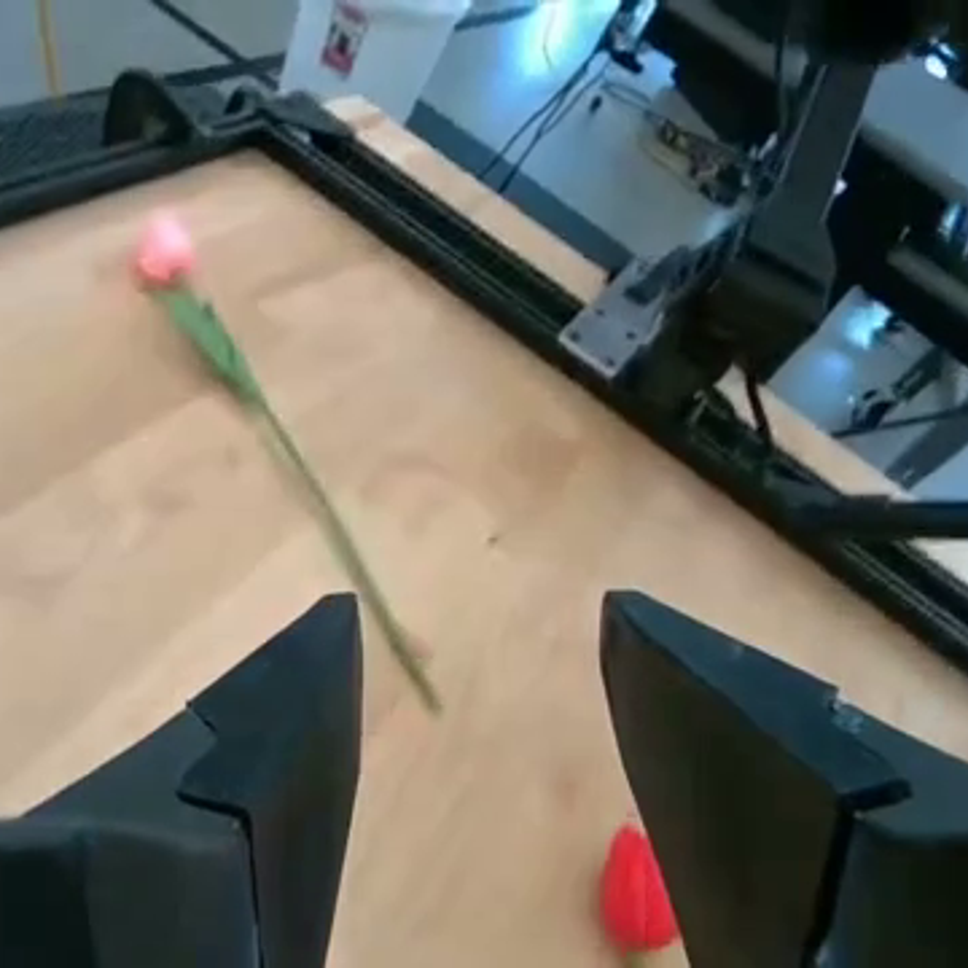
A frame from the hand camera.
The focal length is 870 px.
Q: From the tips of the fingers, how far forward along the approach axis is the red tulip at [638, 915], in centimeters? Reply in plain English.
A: Only counting the approach direction, the red tulip at [638, 915] is forward of the fingertip plane by 18.2 centimetres.
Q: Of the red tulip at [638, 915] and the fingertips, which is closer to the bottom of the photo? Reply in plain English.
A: The red tulip at [638, 915] is nearer the bottom of the photo than the fingertips.
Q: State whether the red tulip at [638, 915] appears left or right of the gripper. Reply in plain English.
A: Compared with the jaws, the red tulip at [638, 915] is off to the right.
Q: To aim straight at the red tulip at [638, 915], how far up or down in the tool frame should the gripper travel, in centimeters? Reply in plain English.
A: In the end effector frame, the vertical misalignment between the approach axis and the red tulip at [638, 915] is 23.2 centimetres down.
